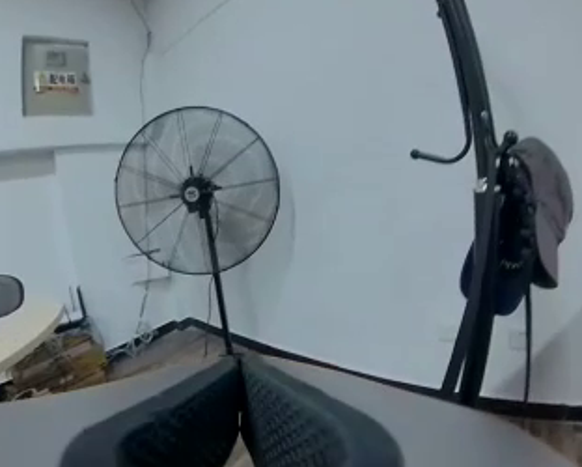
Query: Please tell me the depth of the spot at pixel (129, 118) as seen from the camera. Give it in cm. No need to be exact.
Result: 175 cm
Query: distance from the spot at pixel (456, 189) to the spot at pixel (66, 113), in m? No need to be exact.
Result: 2.18 m
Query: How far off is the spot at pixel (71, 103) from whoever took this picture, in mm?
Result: 1402 mm
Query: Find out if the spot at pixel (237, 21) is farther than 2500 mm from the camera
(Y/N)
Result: N
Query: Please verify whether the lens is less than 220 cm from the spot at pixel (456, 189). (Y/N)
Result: Y
